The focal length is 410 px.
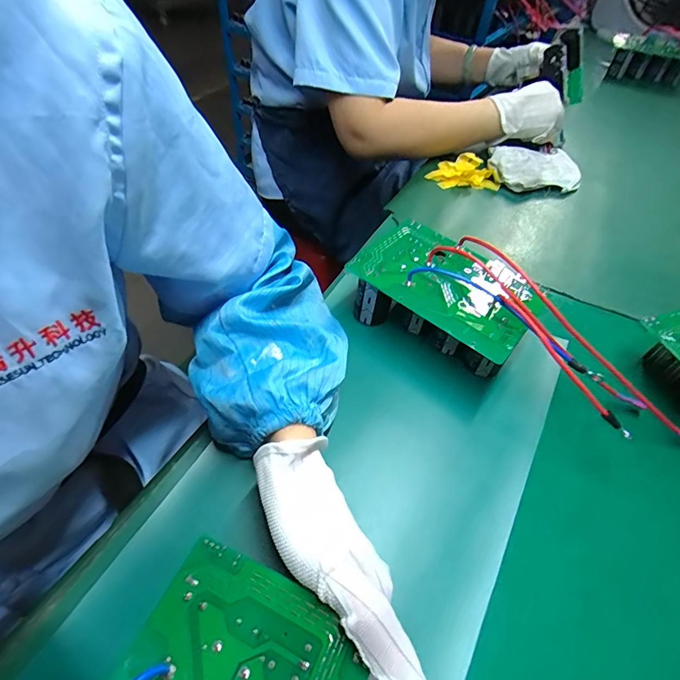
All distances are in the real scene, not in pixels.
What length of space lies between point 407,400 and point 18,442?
279 mm

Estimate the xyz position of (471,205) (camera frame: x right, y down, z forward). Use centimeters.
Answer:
(17.1, -17.4, 53.1)

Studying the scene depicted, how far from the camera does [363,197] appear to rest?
2.504 ft

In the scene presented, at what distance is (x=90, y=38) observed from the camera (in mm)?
163

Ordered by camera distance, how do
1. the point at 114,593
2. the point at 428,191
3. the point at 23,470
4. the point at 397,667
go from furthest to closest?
the point at 428,191 > the point at 114,593 > the point at 23,470 > the point at 397,667

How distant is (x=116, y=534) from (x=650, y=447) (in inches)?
16.75

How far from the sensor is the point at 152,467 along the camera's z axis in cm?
37.1

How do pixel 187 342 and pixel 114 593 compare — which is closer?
pixel 114 593

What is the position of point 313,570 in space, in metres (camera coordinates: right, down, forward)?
(-0.013, 0.107, 0.192)

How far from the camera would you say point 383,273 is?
14.51 inches

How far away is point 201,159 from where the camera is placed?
0.767 ft

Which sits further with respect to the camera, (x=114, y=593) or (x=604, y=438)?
(x=604, y=438)

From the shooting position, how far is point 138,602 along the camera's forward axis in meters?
0.259

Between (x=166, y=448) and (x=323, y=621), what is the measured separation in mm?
253

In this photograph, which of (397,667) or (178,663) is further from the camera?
(178,663)

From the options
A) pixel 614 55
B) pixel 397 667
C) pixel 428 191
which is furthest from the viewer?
pixel 614 55

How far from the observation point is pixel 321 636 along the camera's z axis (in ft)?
0.624

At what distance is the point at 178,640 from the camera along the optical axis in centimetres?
19.9

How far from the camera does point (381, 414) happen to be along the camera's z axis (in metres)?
0.371

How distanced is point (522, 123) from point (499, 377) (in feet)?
1.331

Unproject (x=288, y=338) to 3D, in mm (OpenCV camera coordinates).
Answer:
(-39, -1, 310)

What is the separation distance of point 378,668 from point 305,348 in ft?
0.638

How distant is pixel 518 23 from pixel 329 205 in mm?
808
